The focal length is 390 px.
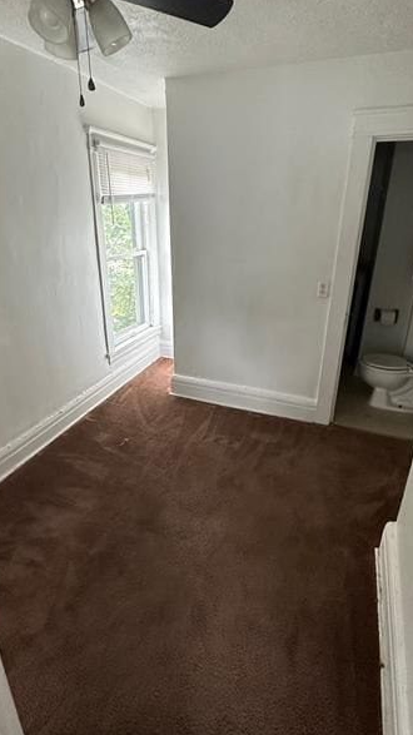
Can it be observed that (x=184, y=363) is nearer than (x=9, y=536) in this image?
No

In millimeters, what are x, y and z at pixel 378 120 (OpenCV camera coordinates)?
(957, -1376, 2165)

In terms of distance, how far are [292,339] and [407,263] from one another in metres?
1.35

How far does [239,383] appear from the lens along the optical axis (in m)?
3.09

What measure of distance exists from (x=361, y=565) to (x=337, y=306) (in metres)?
1.55

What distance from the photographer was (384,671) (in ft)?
4.46

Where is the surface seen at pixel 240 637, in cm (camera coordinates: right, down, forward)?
(13, 104, 149)

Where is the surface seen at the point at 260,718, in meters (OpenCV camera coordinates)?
(0.17, 1.13, 1.26)

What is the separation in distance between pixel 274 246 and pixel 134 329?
1.63 m

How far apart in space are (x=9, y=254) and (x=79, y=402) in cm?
119

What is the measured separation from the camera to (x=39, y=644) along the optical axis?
56.8 inches

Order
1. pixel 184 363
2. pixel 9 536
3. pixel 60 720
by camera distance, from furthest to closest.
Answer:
pixel 184 363 > pixel 9 536 > pixel 60 720

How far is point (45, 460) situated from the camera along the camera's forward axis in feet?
8.14

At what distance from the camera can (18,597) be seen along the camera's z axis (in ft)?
5.27

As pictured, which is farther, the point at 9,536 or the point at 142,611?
the point at 9,536

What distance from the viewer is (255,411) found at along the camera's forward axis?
10.1 feet

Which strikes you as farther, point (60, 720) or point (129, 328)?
point (129, 328)

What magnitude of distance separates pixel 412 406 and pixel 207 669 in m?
2.47

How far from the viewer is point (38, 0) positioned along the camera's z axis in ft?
3.29

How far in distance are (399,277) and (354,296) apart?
491mm

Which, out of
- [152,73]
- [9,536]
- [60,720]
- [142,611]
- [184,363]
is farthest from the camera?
[184,363]

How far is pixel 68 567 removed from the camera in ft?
5.76

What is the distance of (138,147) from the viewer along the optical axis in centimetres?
317
